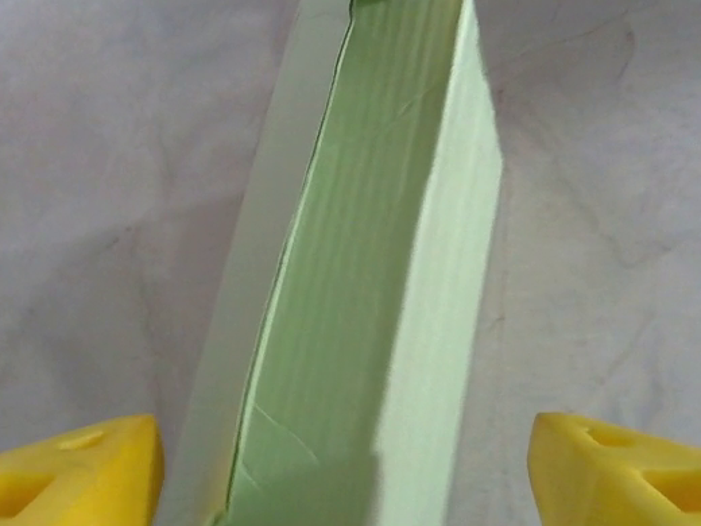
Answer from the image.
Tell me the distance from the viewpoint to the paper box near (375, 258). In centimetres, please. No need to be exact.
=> 11 centimetres
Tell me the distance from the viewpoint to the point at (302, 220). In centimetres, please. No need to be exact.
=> 12 centimetres
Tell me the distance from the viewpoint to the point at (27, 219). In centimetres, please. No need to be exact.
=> 29 centimetres
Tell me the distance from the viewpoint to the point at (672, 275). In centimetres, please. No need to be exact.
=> 19 centimetres
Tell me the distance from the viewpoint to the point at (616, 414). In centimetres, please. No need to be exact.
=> 18 centimetres
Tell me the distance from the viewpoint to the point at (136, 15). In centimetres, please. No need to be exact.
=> 31 centimetres
